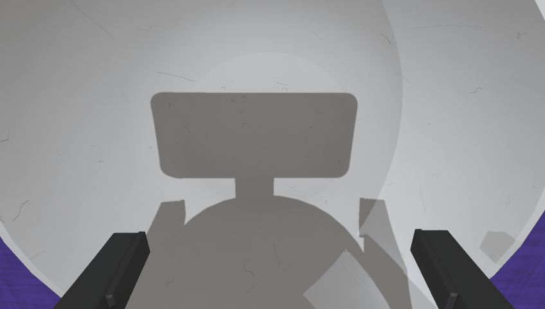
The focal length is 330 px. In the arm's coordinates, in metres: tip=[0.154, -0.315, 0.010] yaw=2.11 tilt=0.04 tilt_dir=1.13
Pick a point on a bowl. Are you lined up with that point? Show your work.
Bowl: at (270, 143)
Going straight down, the gripper lands at: (275, 147)
Gap right in the picture ≈ -0.002 m
Gap up in the picture ≈ 0.002 m
Picture right, in the arm's axes = (cos(yaw), sin(yaw)) = (cos(2.11), sin(2.11)) = (-0.513, 0.858)
Picture up, in the arm's axes = (-sin(yaw), cos(yaw)) = (-0.858, -0.513)
Move = gap right · picture right + gap up · picture up = -0.002 · (-0.513, 0.858) + 0.002 · (-0.858, -0.513) = (-0.001, -0.003) m
Goal = tip + move = (0.154, -0.315) + (-0.001, -0.003) = (0.153, -0.318) m
Length of the move = √((-0.001)² + (-0.003)²) = 0.003 m
Lined up (within 0.02 m)? 0.003 < 0.02, so yes
